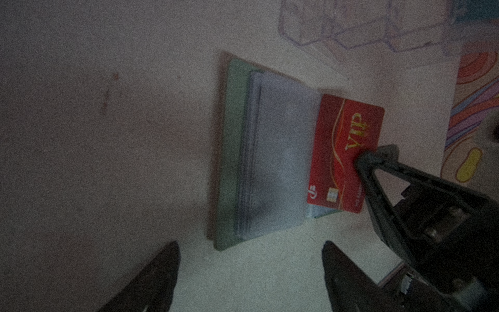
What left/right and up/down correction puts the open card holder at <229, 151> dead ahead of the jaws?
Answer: 0.012 meters left, 0.040 meters up
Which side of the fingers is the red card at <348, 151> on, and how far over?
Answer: 0.085 meters right
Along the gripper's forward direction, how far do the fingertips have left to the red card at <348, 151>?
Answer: 0.072 meters
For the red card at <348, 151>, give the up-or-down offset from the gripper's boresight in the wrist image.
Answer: 0.022 meters up
